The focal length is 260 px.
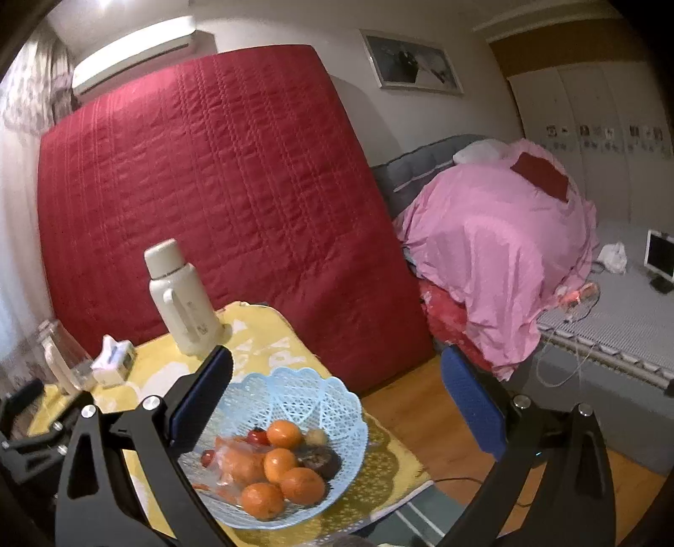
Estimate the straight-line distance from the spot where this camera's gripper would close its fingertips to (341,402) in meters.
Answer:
0.18

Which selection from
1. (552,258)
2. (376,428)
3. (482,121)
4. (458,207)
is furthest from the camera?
(482,121)

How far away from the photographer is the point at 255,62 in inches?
39.01

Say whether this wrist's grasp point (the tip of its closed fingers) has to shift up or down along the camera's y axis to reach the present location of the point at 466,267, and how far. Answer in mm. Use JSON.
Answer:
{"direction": "up", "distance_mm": 71}

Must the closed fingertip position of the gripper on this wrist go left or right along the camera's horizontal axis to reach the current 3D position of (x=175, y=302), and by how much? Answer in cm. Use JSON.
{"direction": "left", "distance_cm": 31.5}

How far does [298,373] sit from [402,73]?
229.3 centimetres

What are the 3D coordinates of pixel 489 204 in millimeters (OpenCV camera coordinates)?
(659, -303, 928)

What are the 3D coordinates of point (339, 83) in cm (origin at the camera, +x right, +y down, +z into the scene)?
(3.7, -136.2, 146.1)

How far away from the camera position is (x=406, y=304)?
1.26m

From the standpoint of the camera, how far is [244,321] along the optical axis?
587 mm

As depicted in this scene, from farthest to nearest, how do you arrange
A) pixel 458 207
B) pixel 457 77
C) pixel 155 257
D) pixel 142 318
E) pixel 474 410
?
pixel 457 77 > pixel 458 207 > pixel 142 318 > pixel 155 257 > pixel 474 410

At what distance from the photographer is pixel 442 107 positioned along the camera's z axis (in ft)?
5.98

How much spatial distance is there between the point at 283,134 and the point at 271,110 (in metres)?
0.16

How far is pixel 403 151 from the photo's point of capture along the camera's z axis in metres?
1.72

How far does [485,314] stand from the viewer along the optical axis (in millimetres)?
876

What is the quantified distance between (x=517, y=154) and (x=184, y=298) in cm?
218.0

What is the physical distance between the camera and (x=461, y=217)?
100.6cm

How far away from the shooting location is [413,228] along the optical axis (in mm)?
1354

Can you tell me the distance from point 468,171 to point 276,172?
1.03 metres

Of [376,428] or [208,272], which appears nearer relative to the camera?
[376,428]

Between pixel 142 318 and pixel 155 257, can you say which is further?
pixel 142 318

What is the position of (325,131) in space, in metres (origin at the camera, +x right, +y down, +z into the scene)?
(-0.045, -0.721, 1.152)

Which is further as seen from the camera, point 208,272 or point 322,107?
point 322,107

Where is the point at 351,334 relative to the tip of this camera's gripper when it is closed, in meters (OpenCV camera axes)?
(0.079, 0.233, 1.035)

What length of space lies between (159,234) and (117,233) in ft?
0.73

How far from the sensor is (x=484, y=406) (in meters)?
0.07

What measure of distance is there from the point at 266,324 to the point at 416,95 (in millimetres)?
2161
